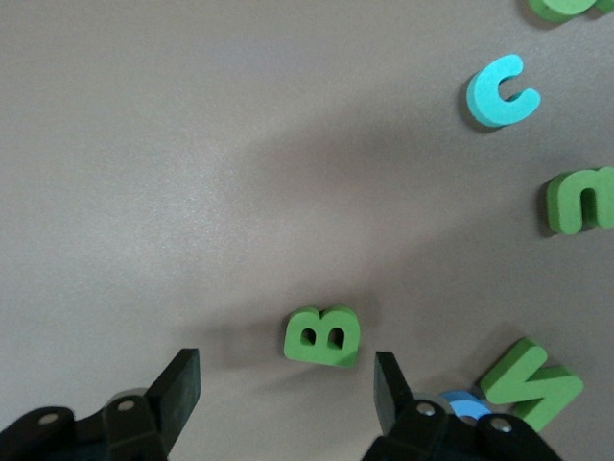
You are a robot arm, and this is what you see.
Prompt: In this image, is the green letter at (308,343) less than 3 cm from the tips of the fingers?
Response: yep

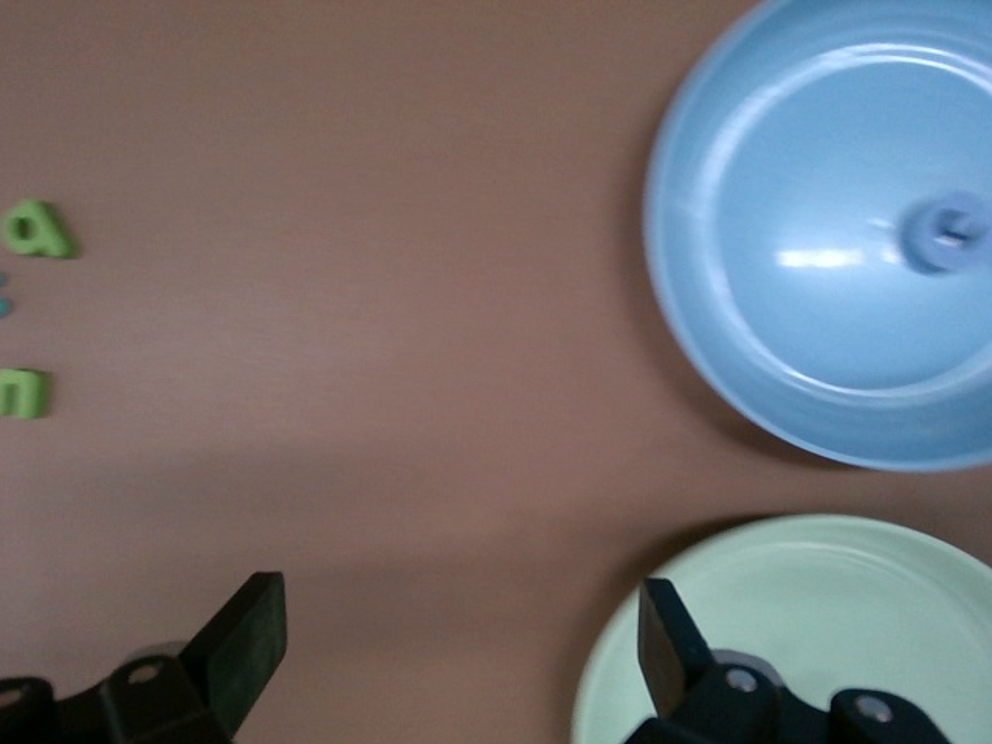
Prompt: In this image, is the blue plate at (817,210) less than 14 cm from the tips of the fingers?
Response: nope

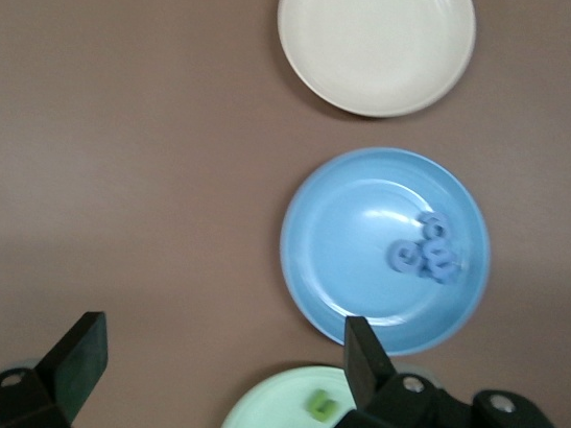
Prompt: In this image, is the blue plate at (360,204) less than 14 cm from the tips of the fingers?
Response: nope

